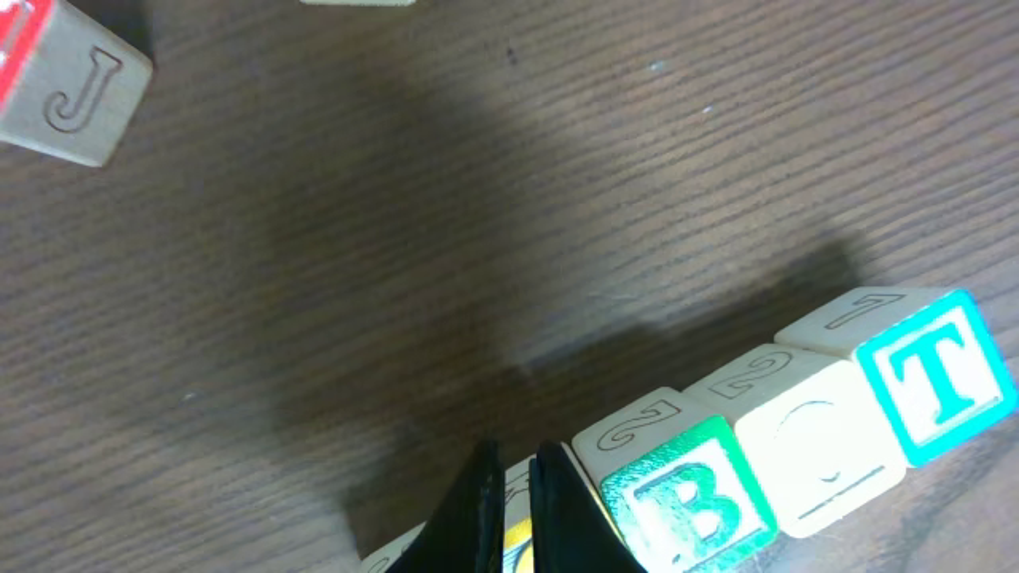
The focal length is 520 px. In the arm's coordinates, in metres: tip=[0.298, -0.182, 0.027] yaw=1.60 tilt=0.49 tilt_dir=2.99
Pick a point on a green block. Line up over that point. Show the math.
Green block: pixel (688, 506)
Where the gripper would land: (495, 423)
Gap right in the picture ≈ 0.038 m
Gap up in the picture ≈ -0.011 m
Picture right, in the arm's axes = (cos(yaw), sin(yaw)) = (cos(1.60), sin(1.60)) = (-0.029, 1.000)
Picture up, in the arm's axes = (-sin(yaw), cos(yaw)) = (-1.000, -0.029)
Move = gap right * picture right + gap up * picture up = 0.038 * (-0.029, 1.000) + (-0.011) * (-1.000, -0.029) = (0.010, 0.038) m
New position = tip + move = (0.298, -0.182) + (0.010, 0.038) = (0.308, -0.144) m
Distance to move = sqrt(0.010^2 + 0.038^2) = 0.039 m
Lined up before moving (within 0.02 m)? 0.039 >= 0.02, so no
